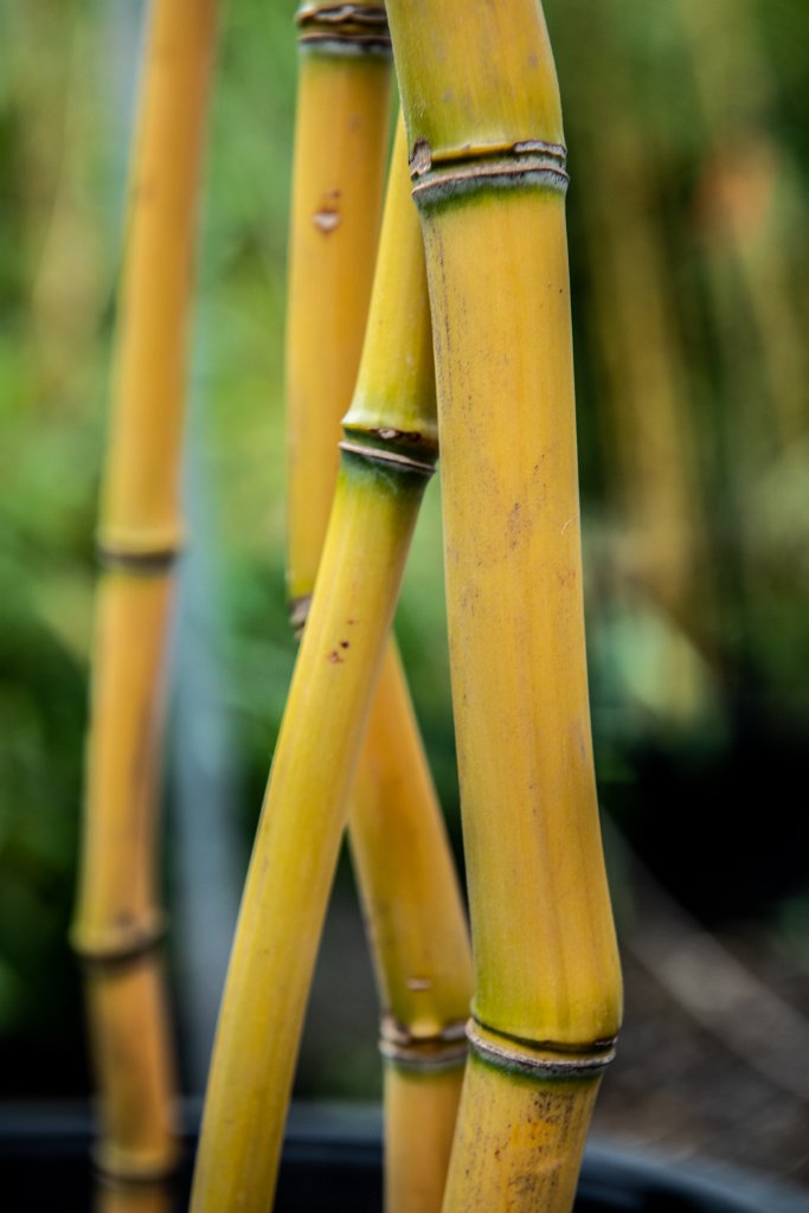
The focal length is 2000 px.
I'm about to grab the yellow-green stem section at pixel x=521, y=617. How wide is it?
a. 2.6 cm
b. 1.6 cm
a.
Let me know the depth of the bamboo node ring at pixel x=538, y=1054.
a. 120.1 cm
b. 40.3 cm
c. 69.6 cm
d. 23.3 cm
b.
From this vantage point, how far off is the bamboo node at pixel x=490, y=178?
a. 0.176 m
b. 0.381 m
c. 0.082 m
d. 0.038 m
b.
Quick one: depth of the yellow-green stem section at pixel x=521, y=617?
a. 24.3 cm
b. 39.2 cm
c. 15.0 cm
b.
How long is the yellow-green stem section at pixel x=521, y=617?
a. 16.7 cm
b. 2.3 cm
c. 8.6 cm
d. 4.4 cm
a.
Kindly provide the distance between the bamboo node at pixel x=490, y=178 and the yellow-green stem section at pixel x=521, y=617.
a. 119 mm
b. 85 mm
b.
